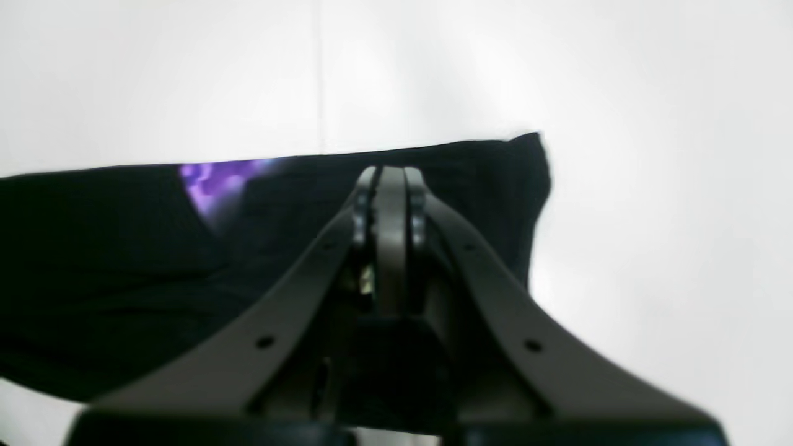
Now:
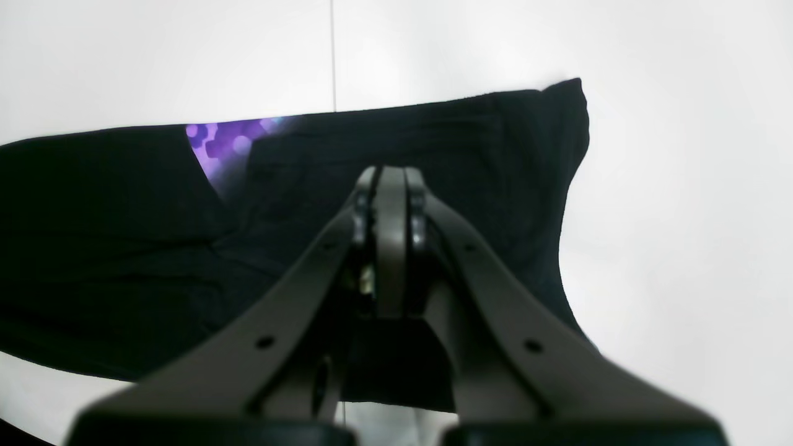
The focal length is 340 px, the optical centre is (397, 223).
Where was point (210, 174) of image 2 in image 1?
[205, 211]
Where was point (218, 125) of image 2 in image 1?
[213, 165]
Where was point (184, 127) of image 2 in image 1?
[179, 167]
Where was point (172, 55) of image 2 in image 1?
[169, 94]
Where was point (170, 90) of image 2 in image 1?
[167, 127]
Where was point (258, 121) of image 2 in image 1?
[251, 162]
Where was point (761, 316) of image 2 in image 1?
[716, 336]
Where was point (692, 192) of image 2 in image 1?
[649, 223]
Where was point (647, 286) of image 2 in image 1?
[612, 309]
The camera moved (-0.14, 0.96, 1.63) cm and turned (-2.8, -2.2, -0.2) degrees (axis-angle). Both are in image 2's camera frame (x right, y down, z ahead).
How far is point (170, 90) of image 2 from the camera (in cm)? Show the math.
Same point in image 1: (167, 127)
Lens distortion: small
Corrected for the turn = (167, 127) rotated by (2.8, 2.2, 0.2) degrees = (183, 111)
Parallax in y = 111 - 90 = 21 px
Pixels from centre = 111 - 223 = -112 px
Depth = (focal length * move down - pixels from centre * move ahead) / parallax = (340 * 0.96 - (-112) * 1.63) / 21 = (326.4 - (-182.56)) / 21 = 508.96 / 21 = 24.2 cm
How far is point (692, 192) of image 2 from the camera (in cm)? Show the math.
Same point in image 1: (649, 223)
Lens distortion: small
Corrected for the turn = (649, 223) rotated by (2.8, 2.2, 0.2) degrees = (670, 207)
Parallax in x = 670 - 692 = -22 px
Pixels from centre = 670 - 397 = 273 px
Depth = (focal length * move right - pixels from centre * move ahead) / parallax = (340 * (-0.14) - 273 * 1.63) / (-22) = (-47.6 - 444.99) / (-22) = -492.59 / (-22) = 22.4 cm
